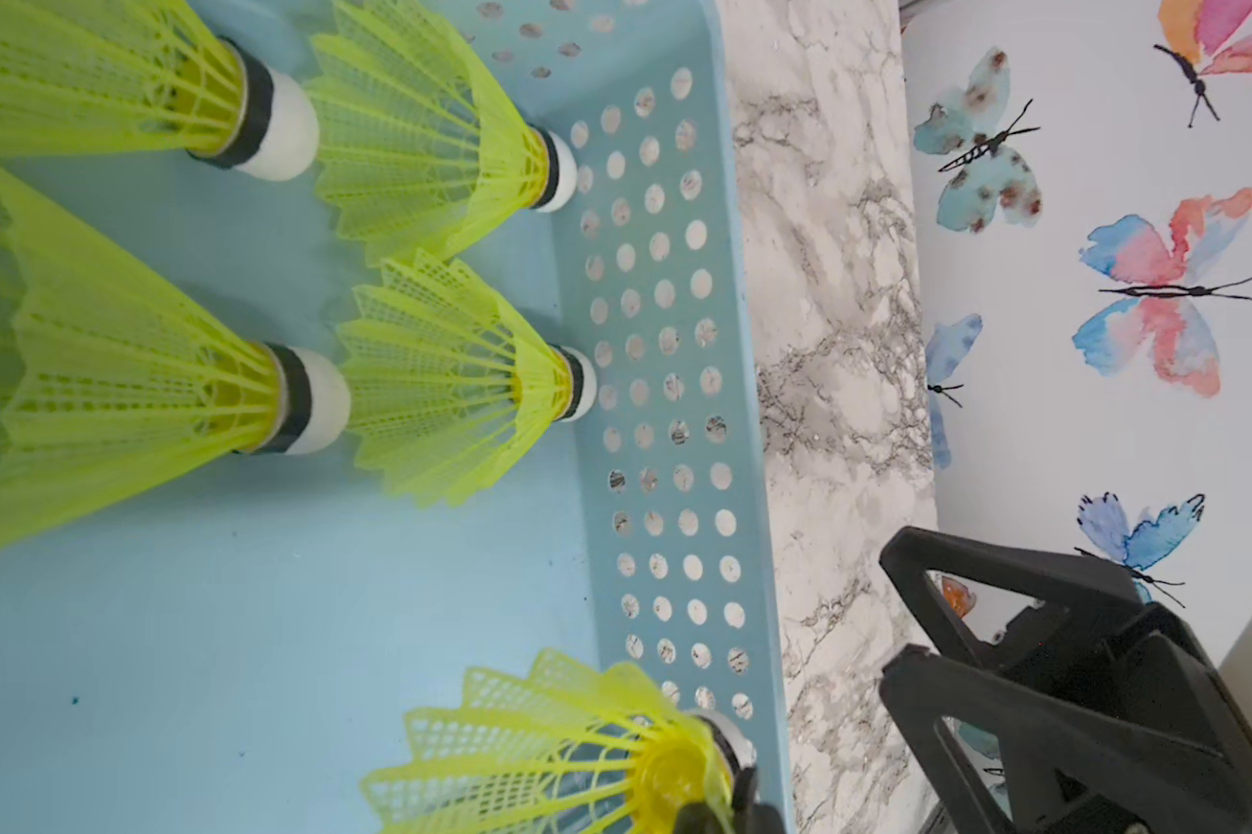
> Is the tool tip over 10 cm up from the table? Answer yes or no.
yes
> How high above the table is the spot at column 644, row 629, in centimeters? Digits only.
3.1
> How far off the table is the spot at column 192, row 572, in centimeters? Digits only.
0.0
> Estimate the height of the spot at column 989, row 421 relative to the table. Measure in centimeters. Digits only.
3.7
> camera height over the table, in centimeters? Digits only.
20.0
